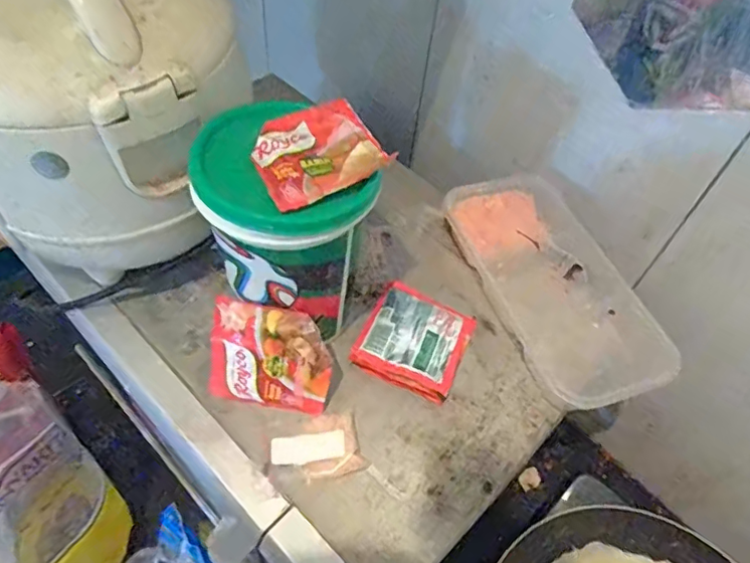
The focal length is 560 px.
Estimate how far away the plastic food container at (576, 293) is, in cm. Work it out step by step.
Opposite edges: (468, 185), (632, 398)
Real span ~ 22.2 cm
Span in the image = sqrt((632 - 468)**2 + (398 - 185)**2) = 269 px
Distance = focal length * real span / span in the image = 560 * 22.2 / 269 = 46.2 cm
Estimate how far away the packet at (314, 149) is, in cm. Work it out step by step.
Opposite edges: (276, 207), (397, 152)
Real span ~ 7.9 cm
Span in the image = sqrt((397 - 276)**2 + (207 - 152)**2) = 133 px
Distance = focal length * real span / span in the image = 560 * 7.9 / 133 = 33.3 cm
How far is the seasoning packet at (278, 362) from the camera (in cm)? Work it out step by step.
Opposite edges: (210, 344), (332, 367)
Real span ~ 8.5 cm
Span in the image = sqrt((332 - 210)**2 + (367 - 344)**2) = 124 px
Distance = focal length * real span / span in the image = 560 * 8.5 / 124 = 38.4 cm
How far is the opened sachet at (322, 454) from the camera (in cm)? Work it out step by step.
Opposite edges: (270, 464), (357, 437)
Real span ~ 6.2 cm
Span in the image = sqrt((357 - 270)**2 + (464 - 437)**2) = 91 px
Distance = focal length * real span / span in the image = 560 * 6.2 / 91 = 38.2 cm
